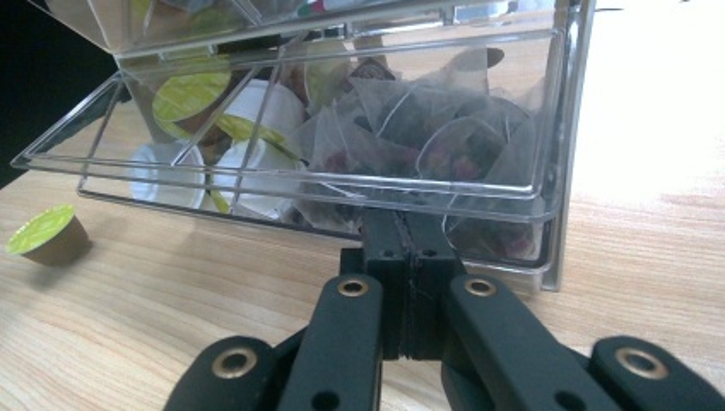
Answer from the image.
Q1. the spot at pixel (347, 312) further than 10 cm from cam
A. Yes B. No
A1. B. No

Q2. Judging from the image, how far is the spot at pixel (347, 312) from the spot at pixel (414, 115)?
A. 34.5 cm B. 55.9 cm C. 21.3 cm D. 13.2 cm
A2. D. 13.2 cm

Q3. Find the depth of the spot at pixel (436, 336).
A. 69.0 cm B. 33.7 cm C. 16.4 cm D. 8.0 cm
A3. D. 8.0 cm

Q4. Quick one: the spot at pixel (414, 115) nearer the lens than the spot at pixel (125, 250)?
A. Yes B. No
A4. A. Yes

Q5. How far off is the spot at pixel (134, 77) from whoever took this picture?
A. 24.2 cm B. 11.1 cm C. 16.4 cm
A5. A. 24.2 cm

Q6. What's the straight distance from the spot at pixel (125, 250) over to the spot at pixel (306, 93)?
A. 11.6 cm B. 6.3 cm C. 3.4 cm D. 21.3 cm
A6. D. 21.3 cm

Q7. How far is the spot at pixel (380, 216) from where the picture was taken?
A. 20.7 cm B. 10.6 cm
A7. B. 10.6 cm

